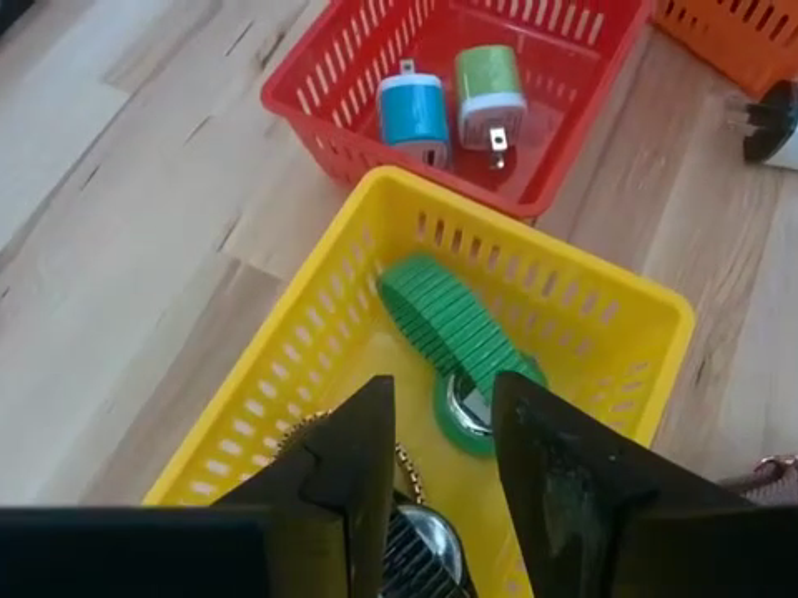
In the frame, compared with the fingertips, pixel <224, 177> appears higher.
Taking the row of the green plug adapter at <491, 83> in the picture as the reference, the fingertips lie below it.
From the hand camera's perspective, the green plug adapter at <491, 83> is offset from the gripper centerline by 6.6 centimetres up.
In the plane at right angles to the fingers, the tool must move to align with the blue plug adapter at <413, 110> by 0.5 centimetres left and 5.5 centimetres up.
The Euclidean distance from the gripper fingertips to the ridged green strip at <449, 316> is 7.1 centimetres.
